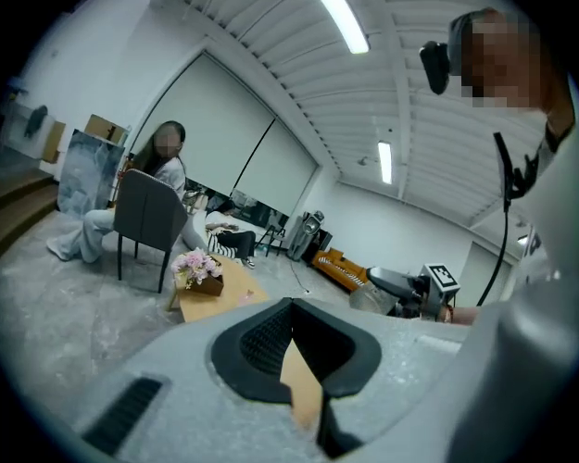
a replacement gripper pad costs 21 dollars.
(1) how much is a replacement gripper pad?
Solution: a replacement gripper pad costs 21 dollars.
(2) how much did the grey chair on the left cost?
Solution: i can't tell what the chair cost from a photo.
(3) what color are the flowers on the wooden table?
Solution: pink
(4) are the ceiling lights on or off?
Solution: the ceiling lights are on.
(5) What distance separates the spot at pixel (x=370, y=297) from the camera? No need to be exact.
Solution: 0.2 metres
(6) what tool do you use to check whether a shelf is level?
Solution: a spirit level
